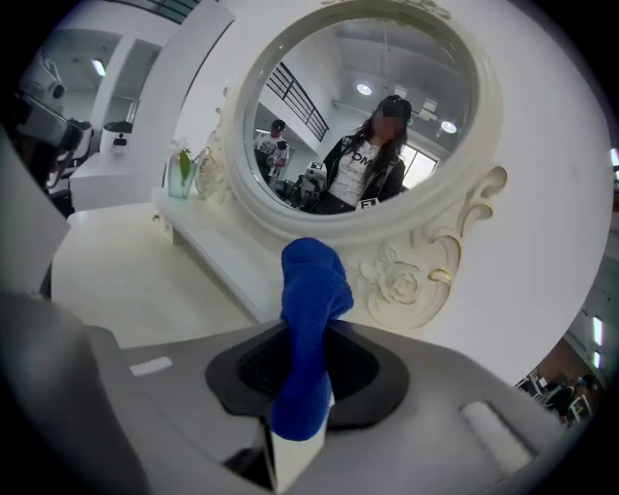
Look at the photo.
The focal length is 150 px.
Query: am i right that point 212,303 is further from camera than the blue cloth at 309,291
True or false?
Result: True
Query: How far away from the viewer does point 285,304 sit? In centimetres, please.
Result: 9.9 cm
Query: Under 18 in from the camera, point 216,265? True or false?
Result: True
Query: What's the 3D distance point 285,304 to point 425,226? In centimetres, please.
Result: 19.2 cm
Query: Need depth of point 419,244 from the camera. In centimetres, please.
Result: 17.2 cm
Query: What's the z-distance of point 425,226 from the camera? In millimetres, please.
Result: 163 mm
